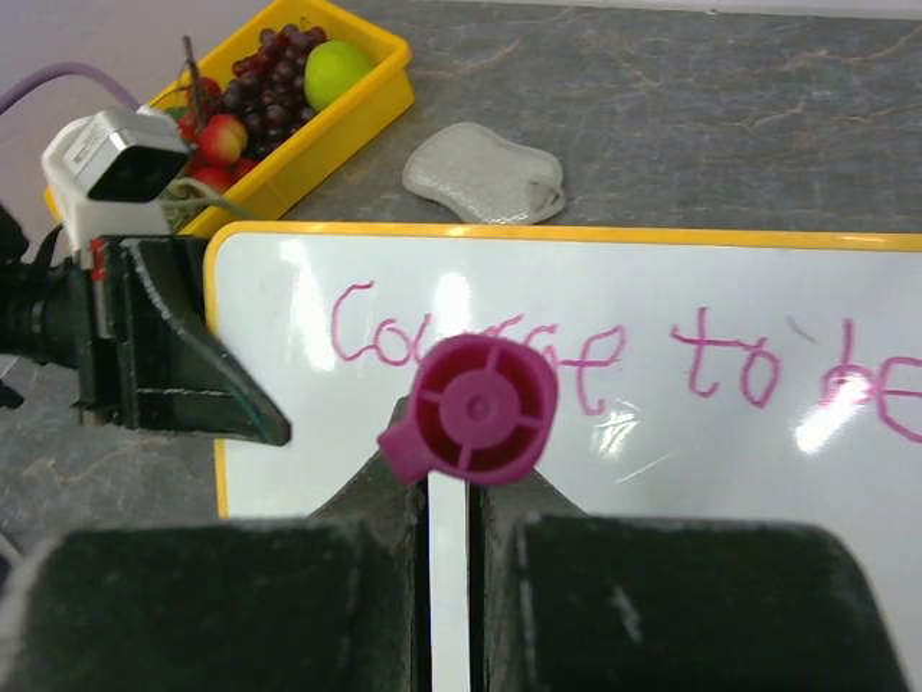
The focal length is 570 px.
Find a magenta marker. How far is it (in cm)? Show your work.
Location: (481, 407)
Endpoints: (408, 409), (555, 409)
Span in the image = 555 - 408 = 147 px
Physical span: about 1.7 cm
Depth = focal length * physical span / span in the image = 570 * 1.7 / 147 = 6.6 cm
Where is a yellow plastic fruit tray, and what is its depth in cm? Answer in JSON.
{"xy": [372, 104], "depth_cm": 54.5}
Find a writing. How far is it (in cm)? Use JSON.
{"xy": [395, 345], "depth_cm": 25.4}
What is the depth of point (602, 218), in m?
0.446
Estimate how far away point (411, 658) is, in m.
0.072
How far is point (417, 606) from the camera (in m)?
0.080
